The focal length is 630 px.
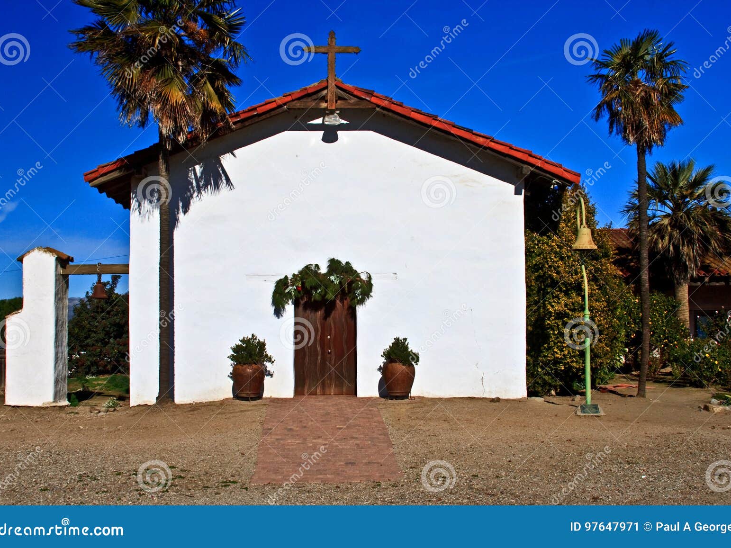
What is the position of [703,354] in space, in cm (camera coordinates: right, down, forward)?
(805, 193, 1491)

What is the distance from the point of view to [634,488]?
7218 millimetres

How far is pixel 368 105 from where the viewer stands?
12.8m

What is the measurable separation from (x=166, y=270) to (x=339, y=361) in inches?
154

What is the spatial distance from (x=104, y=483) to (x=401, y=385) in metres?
6.13

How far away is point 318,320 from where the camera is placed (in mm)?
12934

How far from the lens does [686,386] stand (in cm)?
1526

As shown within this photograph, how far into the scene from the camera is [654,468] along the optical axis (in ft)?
26.5

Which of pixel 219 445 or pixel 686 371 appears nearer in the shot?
pixel 219 445

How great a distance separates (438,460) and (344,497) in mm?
1885

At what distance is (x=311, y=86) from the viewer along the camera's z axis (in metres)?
12.9

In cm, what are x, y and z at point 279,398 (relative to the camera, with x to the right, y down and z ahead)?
(-173, 251, 1266)

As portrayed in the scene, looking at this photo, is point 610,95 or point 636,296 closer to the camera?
point 610,95

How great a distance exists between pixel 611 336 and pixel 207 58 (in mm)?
10478

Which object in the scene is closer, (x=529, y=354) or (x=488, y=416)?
(x=488, y=416)

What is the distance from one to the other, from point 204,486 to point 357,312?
5.93 meters

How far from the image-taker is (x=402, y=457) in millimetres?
8576

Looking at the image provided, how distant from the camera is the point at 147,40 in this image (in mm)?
10821

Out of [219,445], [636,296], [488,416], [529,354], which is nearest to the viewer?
[219,445]

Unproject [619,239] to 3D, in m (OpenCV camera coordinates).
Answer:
(9.70, -1.32, 23.94)

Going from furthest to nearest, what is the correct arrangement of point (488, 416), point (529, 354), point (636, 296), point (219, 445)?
point (636, 296) → point (529, 354) → point (488, 416) → point (219, 445)

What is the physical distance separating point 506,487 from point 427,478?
0.96m

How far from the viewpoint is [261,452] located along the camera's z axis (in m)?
8.87
